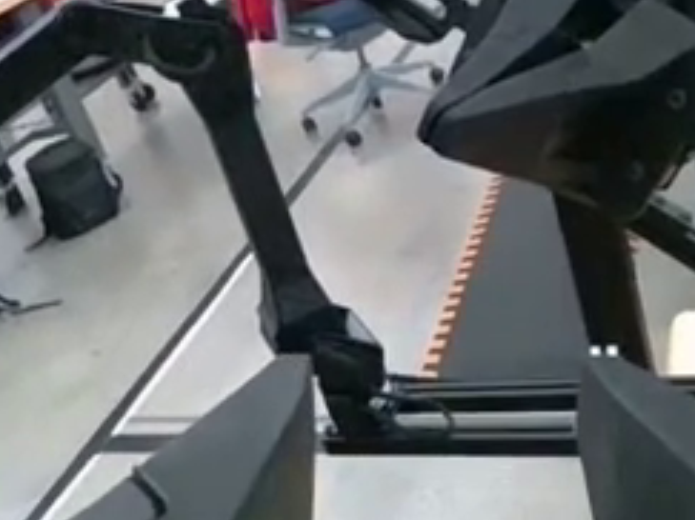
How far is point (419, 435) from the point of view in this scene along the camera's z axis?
2.624ft

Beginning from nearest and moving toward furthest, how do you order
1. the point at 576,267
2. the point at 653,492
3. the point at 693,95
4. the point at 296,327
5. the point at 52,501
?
the point at 653,492 → the point at 693,95 → the point at 576,267 → the point at 296,327 → the point at 52,501

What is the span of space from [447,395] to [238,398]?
2.450ft

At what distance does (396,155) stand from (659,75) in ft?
11.132

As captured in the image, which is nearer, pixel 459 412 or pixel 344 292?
pixel 459 412

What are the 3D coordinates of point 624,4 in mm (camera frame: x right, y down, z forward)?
(74, -68, 244)

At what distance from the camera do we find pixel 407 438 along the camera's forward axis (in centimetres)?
80.4

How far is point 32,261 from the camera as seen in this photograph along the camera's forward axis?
385.8 centimetres

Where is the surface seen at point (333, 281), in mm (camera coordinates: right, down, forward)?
(-43, 65, 2910)

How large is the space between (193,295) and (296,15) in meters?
1.185

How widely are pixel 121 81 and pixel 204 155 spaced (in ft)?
4.087

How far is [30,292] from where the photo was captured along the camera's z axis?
3610 mm

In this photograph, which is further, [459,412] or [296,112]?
[296,112]

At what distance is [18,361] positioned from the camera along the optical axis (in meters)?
3.141

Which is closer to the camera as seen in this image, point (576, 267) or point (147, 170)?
point (576, 267)

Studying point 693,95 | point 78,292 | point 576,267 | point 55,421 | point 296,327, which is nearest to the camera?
point 693,95

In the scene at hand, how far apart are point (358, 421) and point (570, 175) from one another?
1.971ft

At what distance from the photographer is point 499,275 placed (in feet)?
8.601

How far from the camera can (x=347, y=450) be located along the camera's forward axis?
835 millimetres

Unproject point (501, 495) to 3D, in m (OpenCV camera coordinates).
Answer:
(0.318, 0.483, 1.910)

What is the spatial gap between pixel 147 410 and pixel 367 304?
2.273ft

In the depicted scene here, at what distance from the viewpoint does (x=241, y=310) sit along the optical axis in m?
2.967

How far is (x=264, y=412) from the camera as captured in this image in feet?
0.291
